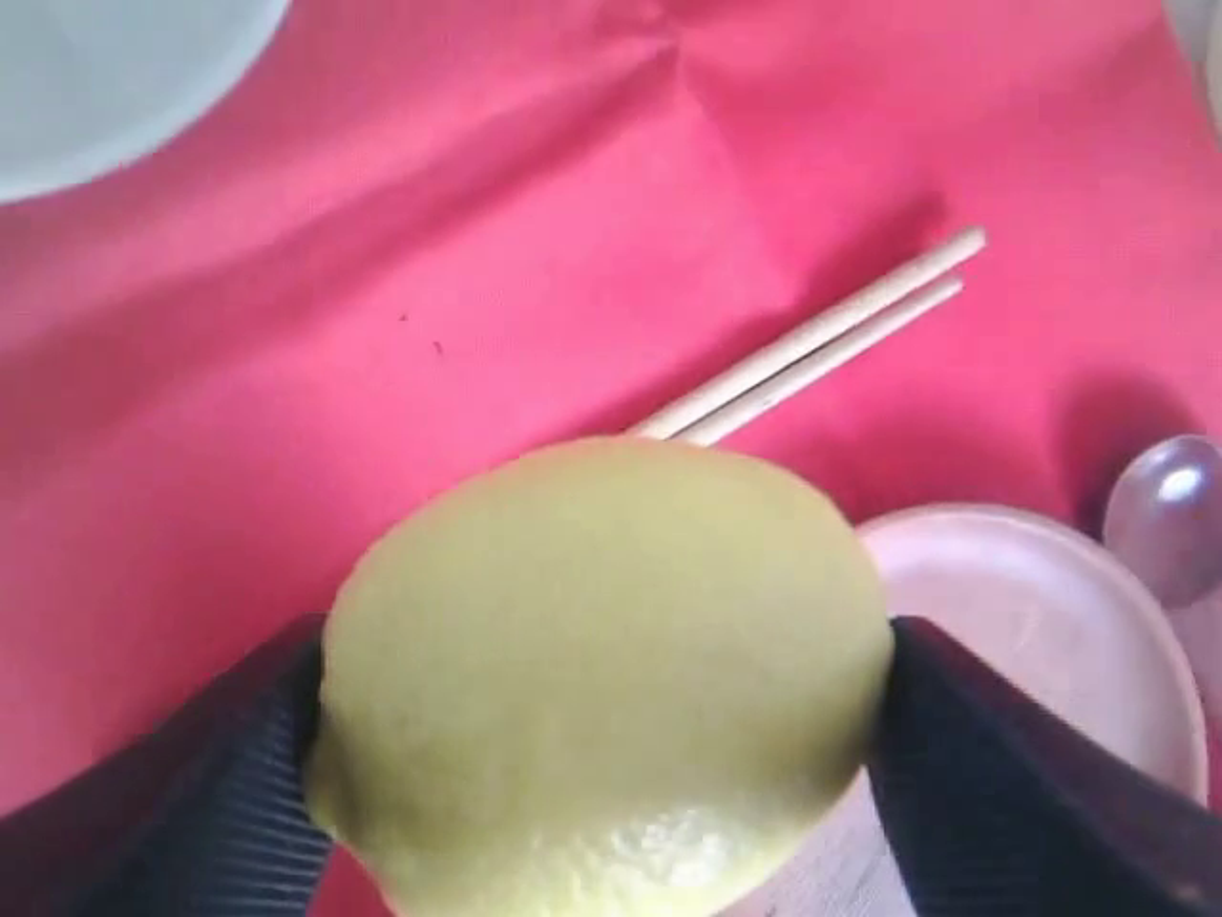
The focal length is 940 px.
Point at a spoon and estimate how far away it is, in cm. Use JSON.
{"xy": [1167, 518], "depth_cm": 26.3}
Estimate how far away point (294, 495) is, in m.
0.22
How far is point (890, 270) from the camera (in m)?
0.25
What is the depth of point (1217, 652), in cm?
27.0
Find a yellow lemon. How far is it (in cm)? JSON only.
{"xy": [602, 642], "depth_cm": 9.2}
